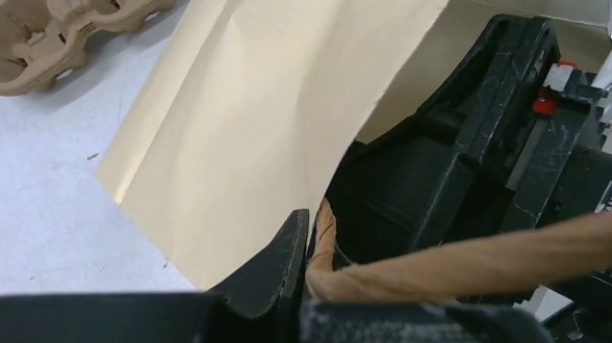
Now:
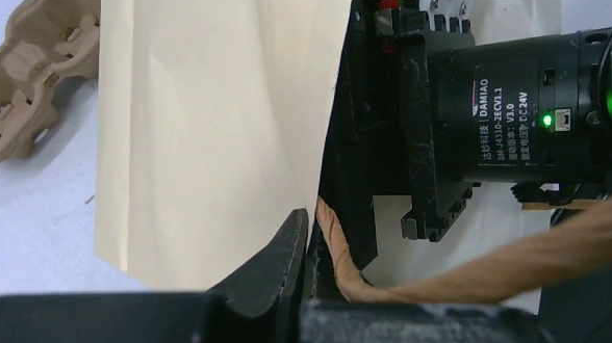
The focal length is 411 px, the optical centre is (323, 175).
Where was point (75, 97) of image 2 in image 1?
[108, 45]
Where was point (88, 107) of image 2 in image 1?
[118, 61]
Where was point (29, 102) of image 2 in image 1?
[62, 39]
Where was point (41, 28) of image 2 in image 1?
out of view
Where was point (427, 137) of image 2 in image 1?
moved
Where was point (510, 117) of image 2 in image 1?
out of view
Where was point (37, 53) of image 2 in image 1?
out of view
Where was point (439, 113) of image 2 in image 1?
moved
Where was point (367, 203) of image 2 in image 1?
moved
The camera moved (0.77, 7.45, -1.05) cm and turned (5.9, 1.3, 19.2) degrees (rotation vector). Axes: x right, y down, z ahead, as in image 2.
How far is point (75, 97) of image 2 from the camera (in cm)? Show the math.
In image 1: (108, 45)
Lens distortion: small
Without the rotation = (108, 45) rotated by (-5.9, -1.3, -19.2) degrees = (76, 166)
Parallax in y = 166 - 97 = 69 px
Pixels from centre = 166 - 175 = -9 px
Depth = (focal length * move down - pixels from centre * move ahead) / parallax = (411 * 7.45 - (-9) * (-1.05)) / 69 = (3061.95 - 9.45) / 69 = 3052.5 / 69 = 44.2 cm
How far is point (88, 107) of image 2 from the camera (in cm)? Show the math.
In image 1: (118, 61)
Lens distortion: small
Without the rotation = (118, 61) rotated by (-5.9, -1.3, -19.2) degrees = (90, 178)
Parallax in y = 178 - 107 = 71 px
Pixels from centre = 178 - 175 = 3 px
Depth = (focal length * move down - pixels from centre * move ahead) / parallax = (411 * 7.45 - 3 * (-1.05)) / 71 = (3061.95 - (-3.15)) / 71 = 3065.1 / 71 = 43.2 cm
